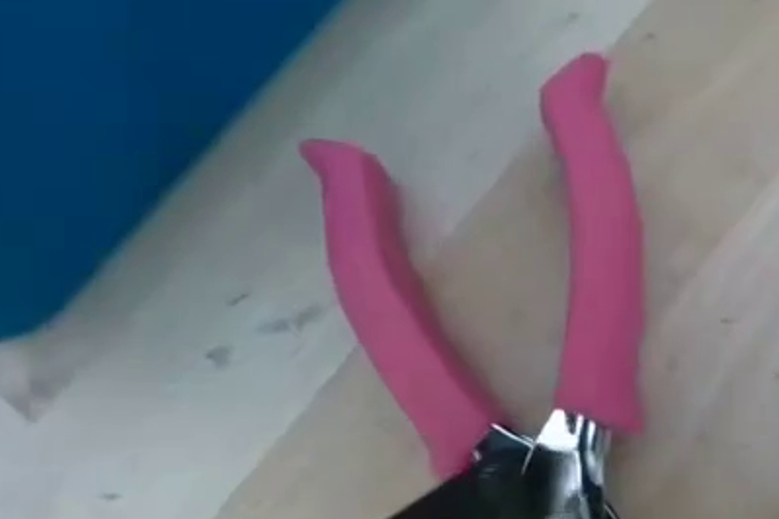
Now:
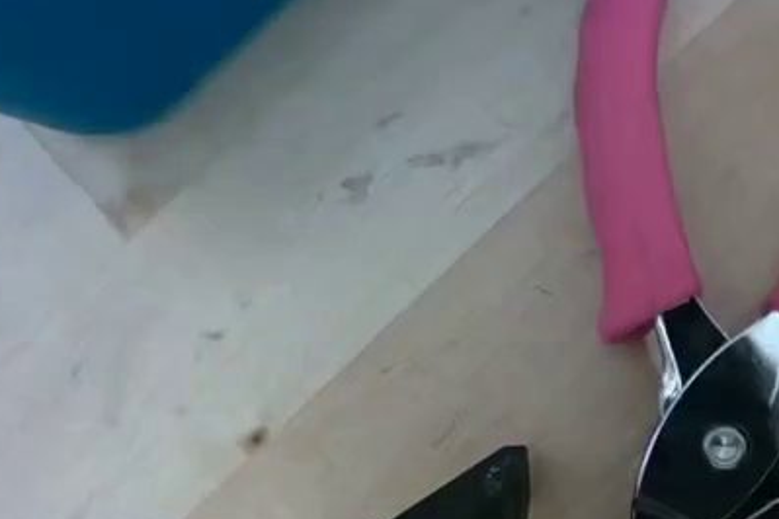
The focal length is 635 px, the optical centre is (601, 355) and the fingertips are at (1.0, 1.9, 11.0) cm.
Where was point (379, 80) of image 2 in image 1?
[229, 267]
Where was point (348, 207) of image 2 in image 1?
[212, 375]
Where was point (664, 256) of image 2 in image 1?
[454, 406]
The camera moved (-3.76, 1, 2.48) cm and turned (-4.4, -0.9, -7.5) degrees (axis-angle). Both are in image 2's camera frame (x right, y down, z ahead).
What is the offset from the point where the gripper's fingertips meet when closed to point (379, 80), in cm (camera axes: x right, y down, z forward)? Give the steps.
Match in image 1: (229, 267)
Lens distortion: small
With the camera's turn undone = (229, 267) rotated by (4.4, 0.9, 7.5) degrees = (254, 170)
Disparity in x = 254 - 379 = -125 px
Pixels from centre = 254 - 601 = -347 px
Depth = (focal length × move right - pixels from centre × move ahead) / disparity = (635 × (-3.76) - (-347) × 2.48) / (-125) = (-2387.6 - (-860.56)) / (-125) = -1527.04 / (-125) = 12.2 cm
Right of the camera = (x - centre x) × depth / focal length = (379 - 601) × 12.2 / 635 = -4.3 cm
Down from the camera = (y - centre y) × depth / focal length = (80 - 355) × 12.2 / 635 = -5.3 cm
Offset = (right, down, depth) - fingertips = (-4.3, -5.3, 12.2) - (1.0, 1.9, 11.0) = (-5.3, -7.2, 1.2) cm
Is that point where the fingertips would close? no
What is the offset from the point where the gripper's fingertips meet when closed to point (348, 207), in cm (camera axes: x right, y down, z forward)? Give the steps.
Match in image 1: (212, 375)
Lens distortion: small
With the camera's turn undone = (212, 375) rotated by (4.4, 0.9, 7.5) degrees = (228, 276)
Disparity in x = 228 - 348 = -120 px
Pixels from centre = 228 - 601 = -373 px
Depth = (focal length × move right - pixels from centre × move ahead) / disparity = (635 × (-3.76) - (-373) × 2.48) / (-120) = (-2387.6 - (-925.04)) / (-120) = -1462.56 / (-120) = 12.2 cm
Right of the camera = (x - centre x) × depth / focal length = (348 - 601) × 12.2 / 635 = -4.9 cm
Down from the camera = (y - centre y) × depth / focal length = (207 - 355) × 12.2 / 635 = -2.8 cm
Offset = (right, down, depth) - fingertips = (-4.9, -2.8, 12.2) - (1.0, 1.9, 11.0) = (-5.9, -4.7, 1.2) cm
Is that point where the fingertips would close? no
